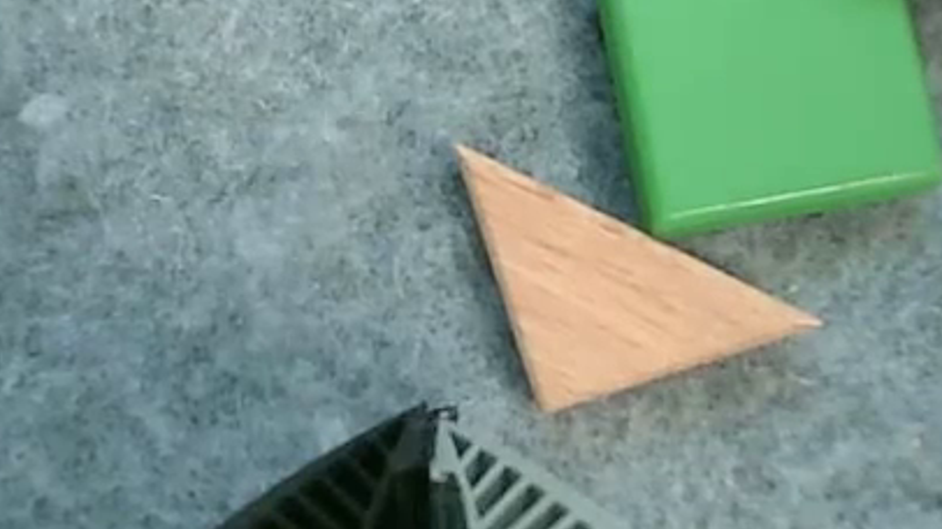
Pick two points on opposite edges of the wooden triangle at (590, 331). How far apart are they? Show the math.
True span ≈ 2.4 cm
Edge pixels: (552, 410), (639, 231)
Span in the image = √((639 − 552)² + (410 − 231)²) = 199 px
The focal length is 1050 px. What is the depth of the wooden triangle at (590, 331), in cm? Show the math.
Depth = focal length × true span / span in the image = 1050 × 2.4 / 199 = 12.7 cm
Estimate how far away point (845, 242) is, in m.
0.133
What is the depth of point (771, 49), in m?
0.127
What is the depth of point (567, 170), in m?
0.136
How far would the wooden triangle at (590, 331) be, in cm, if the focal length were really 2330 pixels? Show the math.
Depth = focal length × true span / span in the image = 2330 × 2.4 / 199 = 28.1 cm
